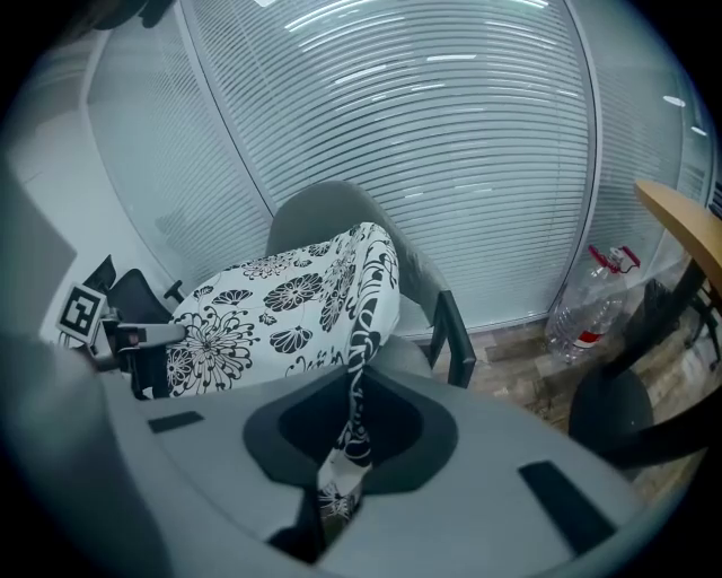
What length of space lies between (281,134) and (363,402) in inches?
23.90

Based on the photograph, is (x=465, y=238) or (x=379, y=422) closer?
(x=379, y=422)

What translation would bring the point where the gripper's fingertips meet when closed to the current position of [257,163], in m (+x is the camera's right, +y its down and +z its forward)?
(-0.317, -0.431, 0.311)

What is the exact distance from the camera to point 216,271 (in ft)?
2.650

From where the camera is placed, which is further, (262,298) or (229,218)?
(229,218)

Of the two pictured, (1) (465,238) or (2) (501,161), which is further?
(1) (465,238)

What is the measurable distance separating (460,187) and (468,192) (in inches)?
1.17

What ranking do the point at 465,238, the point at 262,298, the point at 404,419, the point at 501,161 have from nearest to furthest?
the point at 404,419 < the point at 262,298 < the point at 501,161 < the point at 465,238

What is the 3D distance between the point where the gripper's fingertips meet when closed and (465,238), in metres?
0.593

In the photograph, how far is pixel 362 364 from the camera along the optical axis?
93mm

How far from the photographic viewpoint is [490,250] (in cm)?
53.9

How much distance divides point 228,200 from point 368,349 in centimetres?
74.3

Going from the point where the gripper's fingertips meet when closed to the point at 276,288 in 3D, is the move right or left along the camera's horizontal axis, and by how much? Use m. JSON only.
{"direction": "left", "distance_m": 0.122}

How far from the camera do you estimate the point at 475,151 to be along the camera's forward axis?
0.336m

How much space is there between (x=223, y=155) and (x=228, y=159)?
2.4cm

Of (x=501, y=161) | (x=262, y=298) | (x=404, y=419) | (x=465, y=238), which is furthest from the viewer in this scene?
(x=465, y=238)

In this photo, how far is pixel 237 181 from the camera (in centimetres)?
45.8

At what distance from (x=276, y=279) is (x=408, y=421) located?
0.855 ft

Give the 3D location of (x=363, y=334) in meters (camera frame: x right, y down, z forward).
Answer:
(0.001, 0.031, 0.100)

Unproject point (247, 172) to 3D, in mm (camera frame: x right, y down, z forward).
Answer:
(-373, -366, 437)

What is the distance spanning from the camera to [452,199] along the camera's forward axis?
1.456 ft

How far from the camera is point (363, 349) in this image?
0.096 metres

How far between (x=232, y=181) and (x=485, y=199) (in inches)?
32.81

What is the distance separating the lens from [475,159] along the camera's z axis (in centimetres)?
35.1

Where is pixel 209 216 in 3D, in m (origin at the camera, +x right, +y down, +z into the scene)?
(-0.654, -0.291, 0.559)

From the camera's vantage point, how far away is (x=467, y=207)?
452 millimetres

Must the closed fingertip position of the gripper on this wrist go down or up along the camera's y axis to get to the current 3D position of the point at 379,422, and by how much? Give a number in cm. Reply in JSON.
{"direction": "down", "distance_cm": 2.2}
